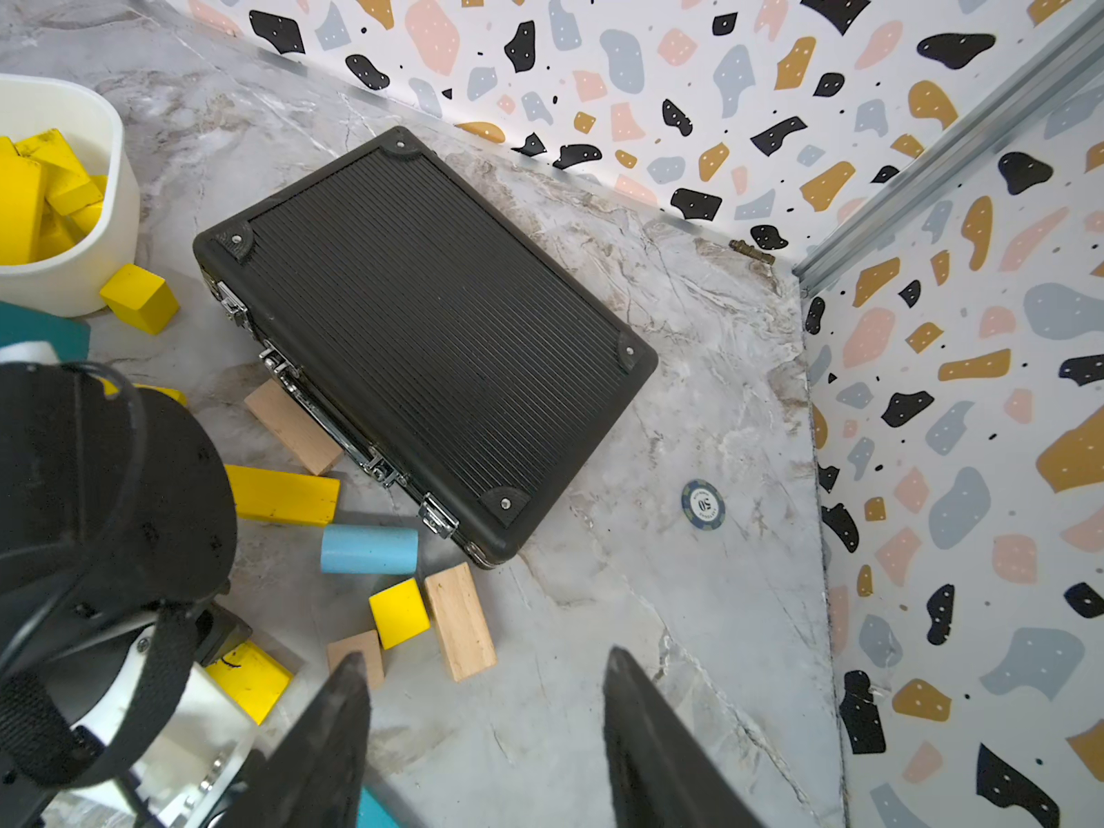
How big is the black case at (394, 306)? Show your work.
Actual size ≈ 28.9 cm
Edge pixels: (270, 196), (577, 470)
Size in pixels = √((577 − 270)² + (470 − 196)²) = 411 px
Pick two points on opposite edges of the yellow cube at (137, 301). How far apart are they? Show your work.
Actual size ≈ 4.0 cm
Edge pixels: (123, 321), (157, 276)
Size in pixels = √((157 − 123)² + (321 − 276)²) = 56 px
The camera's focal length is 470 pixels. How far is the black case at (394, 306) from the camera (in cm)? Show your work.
Distance from the camera = focal length × actual size ÷ size in pixels = 470 × 28.9 ÷ 411 = 33.0 cm
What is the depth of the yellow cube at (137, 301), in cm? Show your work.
Distance from the camera = focal length × actual size ÷ size in pixels = 470 × 4.0 ÷ 56 = 33.6 cm
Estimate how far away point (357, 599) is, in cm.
30.9
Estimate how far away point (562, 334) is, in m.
0.36
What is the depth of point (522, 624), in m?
0.33
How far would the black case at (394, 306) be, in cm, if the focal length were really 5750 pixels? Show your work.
Distance from the camera = focal length × actual size ÷ size in pixels = 5750 × 28.9 ÷ 411 = 404.3 cm
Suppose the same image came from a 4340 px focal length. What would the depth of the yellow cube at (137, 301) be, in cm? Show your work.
Distance from the camera = focal length × actual size ÷ size in pixels = 4340 × 4.0 ÷ 56 = 310.0 cm
